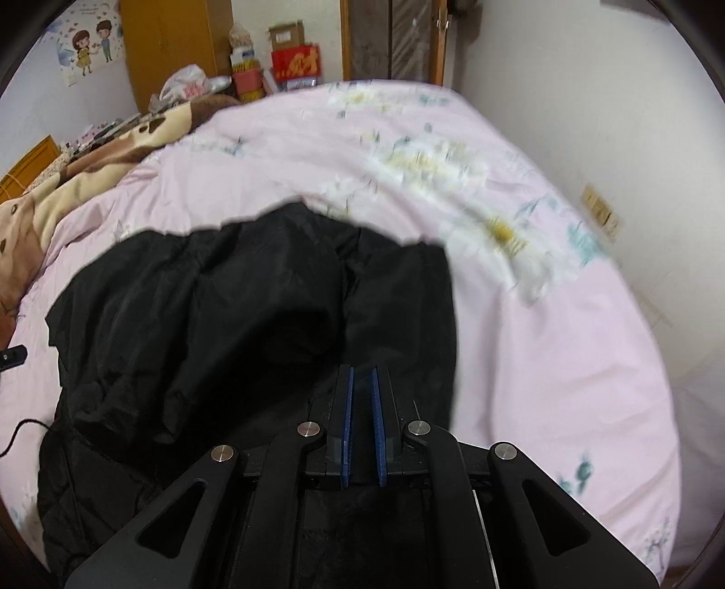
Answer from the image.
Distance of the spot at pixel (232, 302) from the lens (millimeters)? 165 millimeters
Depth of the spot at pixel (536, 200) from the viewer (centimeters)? 29.1 centimeters
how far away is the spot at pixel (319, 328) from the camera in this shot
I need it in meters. 0.163 meters
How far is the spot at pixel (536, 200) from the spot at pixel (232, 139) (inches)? 27.2 inches
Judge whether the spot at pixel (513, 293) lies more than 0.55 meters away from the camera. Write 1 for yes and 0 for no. 0
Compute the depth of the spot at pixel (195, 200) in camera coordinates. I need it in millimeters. 408 millimeters
